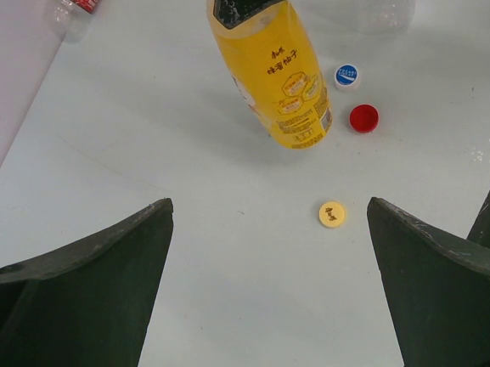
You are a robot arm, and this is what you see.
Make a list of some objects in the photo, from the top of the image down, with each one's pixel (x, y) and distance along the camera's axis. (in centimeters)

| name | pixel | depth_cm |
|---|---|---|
| clear bottle blue label | [346, 75] | 39.3 |
| white blue bottle cap | [347, 76] | 39.3 |
| red bottle cap | [364, 119] | 38.2 |
| yellow bottle cap | [332, 214] | 37.5 |

